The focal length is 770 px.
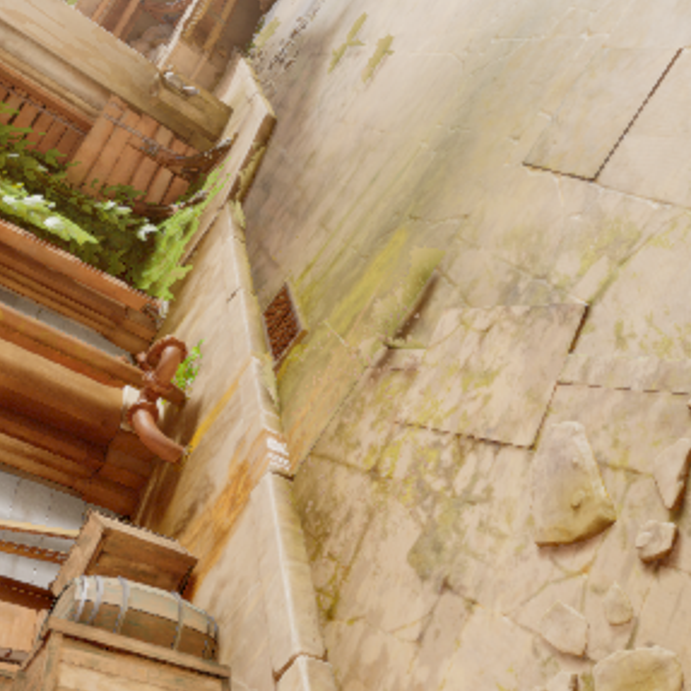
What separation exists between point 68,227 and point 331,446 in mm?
6546

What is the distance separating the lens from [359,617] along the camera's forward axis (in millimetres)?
3849

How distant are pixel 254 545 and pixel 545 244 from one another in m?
2.52

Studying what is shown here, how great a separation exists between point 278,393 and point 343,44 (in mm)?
5487

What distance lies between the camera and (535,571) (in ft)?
9.86

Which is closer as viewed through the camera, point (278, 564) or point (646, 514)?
point (646, 514)

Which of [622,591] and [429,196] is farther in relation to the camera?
[429,196]

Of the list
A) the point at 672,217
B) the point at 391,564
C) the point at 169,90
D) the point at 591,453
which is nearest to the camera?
the point at 591,453

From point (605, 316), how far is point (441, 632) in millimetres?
1565

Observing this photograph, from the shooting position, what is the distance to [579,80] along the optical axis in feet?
14.9

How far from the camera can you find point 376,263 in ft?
18.9

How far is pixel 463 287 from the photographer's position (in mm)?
4542

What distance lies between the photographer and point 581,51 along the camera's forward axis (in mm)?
4712

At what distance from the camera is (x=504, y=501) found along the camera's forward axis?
11.0 feet

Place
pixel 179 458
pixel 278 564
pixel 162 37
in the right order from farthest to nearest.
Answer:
pixel 162 37, pixel 179 458, pixel 278 564

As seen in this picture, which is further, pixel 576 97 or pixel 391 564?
pixel 576 97

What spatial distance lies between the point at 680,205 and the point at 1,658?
14.9ft

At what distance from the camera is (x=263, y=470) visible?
5.18m

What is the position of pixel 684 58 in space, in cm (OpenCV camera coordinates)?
(177, -148, 377)

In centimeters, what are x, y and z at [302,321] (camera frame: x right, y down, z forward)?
(-31, -20, 634)

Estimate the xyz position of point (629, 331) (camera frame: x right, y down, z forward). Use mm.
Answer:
(1239, -63, 3197)

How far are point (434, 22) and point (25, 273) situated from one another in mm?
5313

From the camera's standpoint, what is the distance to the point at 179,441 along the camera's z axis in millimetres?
6996
